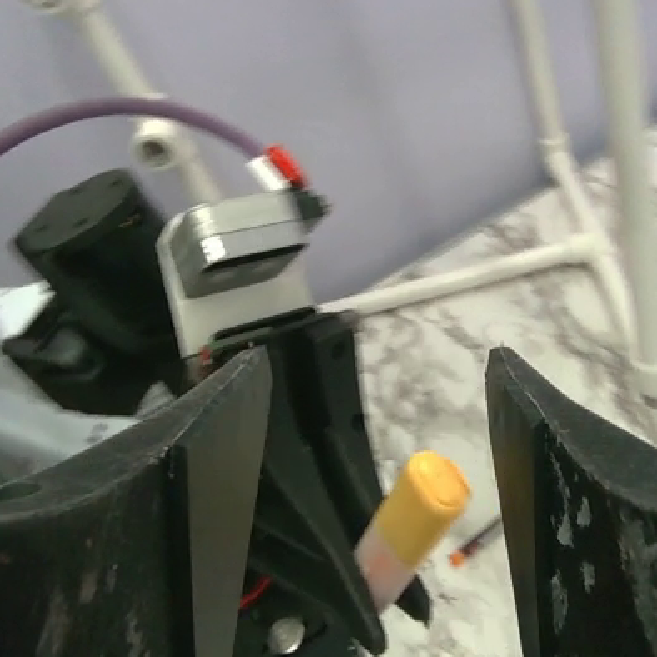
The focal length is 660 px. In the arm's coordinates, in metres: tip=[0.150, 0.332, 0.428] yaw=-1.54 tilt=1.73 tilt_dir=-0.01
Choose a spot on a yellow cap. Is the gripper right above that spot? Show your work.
Yellow cap: pixel (427, 497)
Going straight down, the gripper lands at: (453, 523)
Offset right in the picture ≈ -0.007 m
Offset up in the picture ≈ 0.006 m
Picture right, in the arm's axes = (cos(yaw), sin(yaw)) = (cos(-1.54), sin(-1.54)) = (0.031, -1.000)
Picture up, in the arm's axes = (-sin(yaw), cos(yaw)) = (1.000, 0.031)
Move = offset right × picture right + offset up × picture up = -0.007 × (0.031, -1.000) + 0.006 × (1.000, 0.031) = (0.006, 0.007) m
Goal = tip + move = (0.150, 0.332) + (0.006, 0.007) = (0.156, 0.339) m
Distance to move = √(0.006² + 0.007²) = 0.009 m
Lined up (within 0.02 m)? 0.009 < 0.02, so yes
